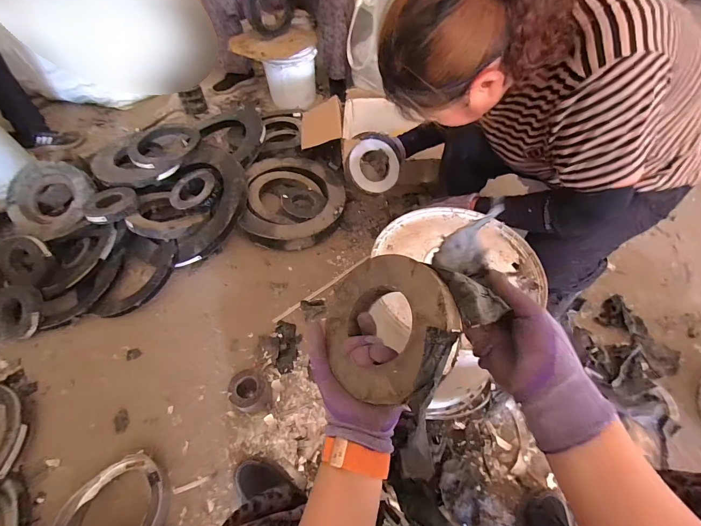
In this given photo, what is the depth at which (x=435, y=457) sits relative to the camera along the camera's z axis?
70.2 cm

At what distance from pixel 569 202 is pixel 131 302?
1.100 metres

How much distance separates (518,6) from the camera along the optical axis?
392mm

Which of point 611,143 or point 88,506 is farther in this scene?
point 88,506

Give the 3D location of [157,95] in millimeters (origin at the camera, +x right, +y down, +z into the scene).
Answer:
(-951, -829, 1592)

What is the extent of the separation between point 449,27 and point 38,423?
3.732 ft

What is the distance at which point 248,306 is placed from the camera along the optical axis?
3.121 feet

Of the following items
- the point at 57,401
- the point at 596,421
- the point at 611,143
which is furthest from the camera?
the point at 57,401

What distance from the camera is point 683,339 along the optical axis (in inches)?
34.16

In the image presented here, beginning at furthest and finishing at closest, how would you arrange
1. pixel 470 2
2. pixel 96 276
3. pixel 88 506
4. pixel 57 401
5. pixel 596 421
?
pixel 96 276
pixel 57 401
pixel 88 506
pixel 470 2
pixel 596 421

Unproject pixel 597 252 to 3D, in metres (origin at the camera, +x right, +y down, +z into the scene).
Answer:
(0.463, -0.020, 0.608)

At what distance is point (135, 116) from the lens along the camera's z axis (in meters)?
1.505

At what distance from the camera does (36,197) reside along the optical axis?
989mm

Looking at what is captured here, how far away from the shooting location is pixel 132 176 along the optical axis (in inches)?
44.06

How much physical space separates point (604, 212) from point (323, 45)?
1348mm

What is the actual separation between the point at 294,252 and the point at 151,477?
0.663m

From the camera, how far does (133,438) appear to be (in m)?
0.757

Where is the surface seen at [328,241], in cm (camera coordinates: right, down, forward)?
(-7.5, -7.4, 109.5)

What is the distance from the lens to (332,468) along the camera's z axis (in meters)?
0.292

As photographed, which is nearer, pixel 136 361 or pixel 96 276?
pixel 136 361

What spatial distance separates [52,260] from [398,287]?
3.578 feet

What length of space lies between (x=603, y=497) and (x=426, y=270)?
211 mm

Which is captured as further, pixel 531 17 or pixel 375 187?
pixel 375 187
